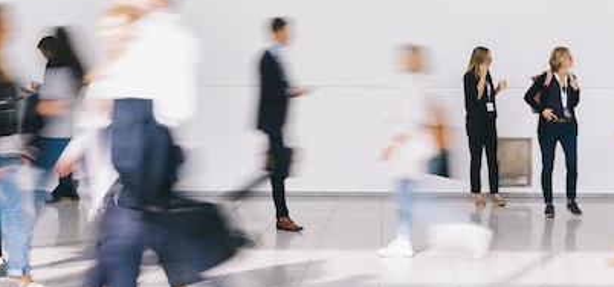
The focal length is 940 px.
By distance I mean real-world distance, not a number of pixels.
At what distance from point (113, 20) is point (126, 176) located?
2.22 ft

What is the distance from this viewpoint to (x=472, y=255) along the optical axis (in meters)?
6.98

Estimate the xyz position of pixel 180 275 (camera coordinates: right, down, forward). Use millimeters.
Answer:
(-583, 612, 4403)

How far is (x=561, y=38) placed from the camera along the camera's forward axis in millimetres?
10463

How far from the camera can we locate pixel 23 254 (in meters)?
5.59

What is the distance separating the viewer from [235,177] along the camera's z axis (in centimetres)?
1084

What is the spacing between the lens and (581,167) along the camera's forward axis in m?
10.5

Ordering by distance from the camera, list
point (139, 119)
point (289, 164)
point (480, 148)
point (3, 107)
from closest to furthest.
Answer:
point (139, 119) < point (3, 107) < point (289, 164) < point (480, 148)

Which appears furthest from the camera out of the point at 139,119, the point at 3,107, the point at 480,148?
the point at 480,148

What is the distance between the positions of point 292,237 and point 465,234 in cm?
143

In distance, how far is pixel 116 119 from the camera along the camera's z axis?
4.09 meters

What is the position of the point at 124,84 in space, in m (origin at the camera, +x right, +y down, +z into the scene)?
(-0.78, -0.25, 4.08)

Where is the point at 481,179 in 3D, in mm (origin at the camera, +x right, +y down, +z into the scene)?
(1986, 408, 10647)

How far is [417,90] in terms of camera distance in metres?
6.59

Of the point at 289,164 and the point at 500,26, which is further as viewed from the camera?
the point at 500,26

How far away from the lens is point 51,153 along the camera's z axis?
23.4 feet

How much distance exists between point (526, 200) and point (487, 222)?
179 centimetres

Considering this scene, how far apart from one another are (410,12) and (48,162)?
5026 mm

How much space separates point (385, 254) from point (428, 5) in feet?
14.4

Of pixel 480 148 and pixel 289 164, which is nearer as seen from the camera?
pixel 289 164

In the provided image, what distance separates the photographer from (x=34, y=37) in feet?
35.6

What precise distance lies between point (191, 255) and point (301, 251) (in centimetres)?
292

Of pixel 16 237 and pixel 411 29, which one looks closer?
pixel 16 237
